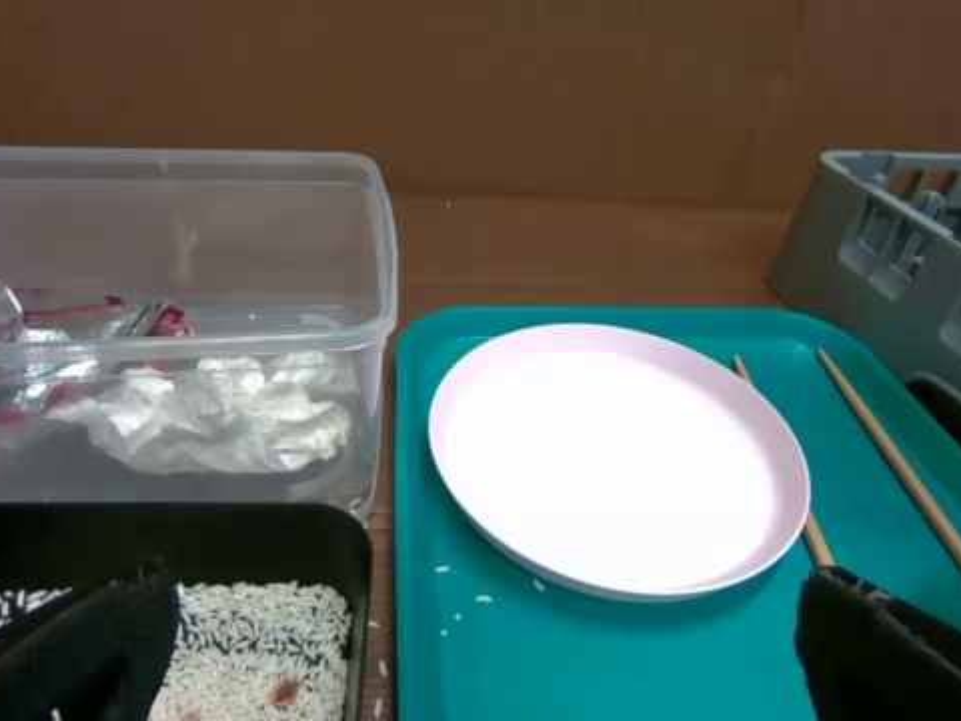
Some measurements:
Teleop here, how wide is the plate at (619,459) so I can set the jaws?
~0.181 metres

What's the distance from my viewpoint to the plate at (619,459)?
~0.333 metres

